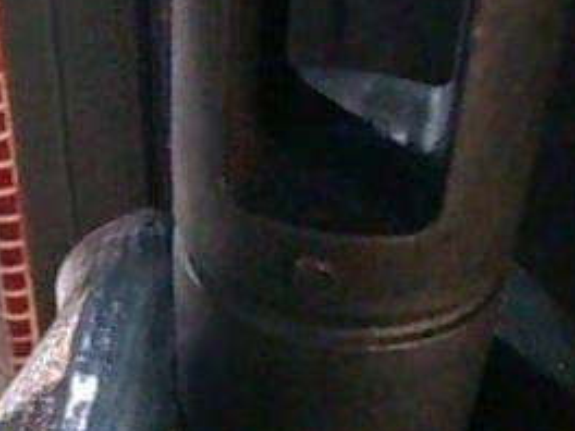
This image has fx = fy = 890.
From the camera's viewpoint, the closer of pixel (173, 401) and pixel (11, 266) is pixel (173, 401).
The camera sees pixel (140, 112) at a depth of 553 mm.
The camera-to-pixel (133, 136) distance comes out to 558 mm.
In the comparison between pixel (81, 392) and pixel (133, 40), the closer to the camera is pixel (81, 392).
